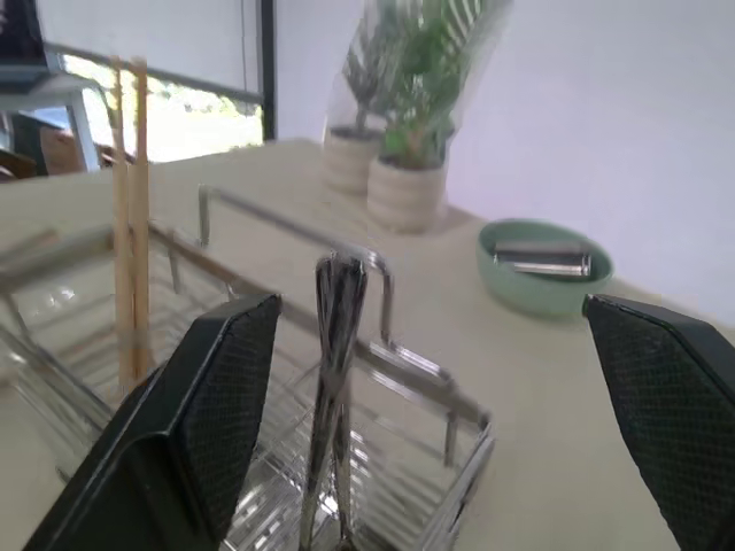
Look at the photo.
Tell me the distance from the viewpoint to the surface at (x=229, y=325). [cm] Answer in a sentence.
From where the picture was taken, the surface at (x=229, y=325) is about 7.6 centimeters away.
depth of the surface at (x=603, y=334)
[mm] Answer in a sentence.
Measured from the camera, the surface at (x=603, y=334) is 94 millimeters away.
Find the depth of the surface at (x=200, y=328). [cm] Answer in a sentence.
The surface at (x=200, y=328) sits 7.5 centimeters from the camera.
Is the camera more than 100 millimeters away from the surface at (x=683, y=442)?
nope
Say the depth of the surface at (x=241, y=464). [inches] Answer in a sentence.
From the lens, the surface at (x=241, y=464) is about 3.0 inches away.
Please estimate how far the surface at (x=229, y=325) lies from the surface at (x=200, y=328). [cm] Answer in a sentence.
The distance from the surface at (x=229, y=325) to the surface at (x=200, y=328) is 0.5 centimeters.
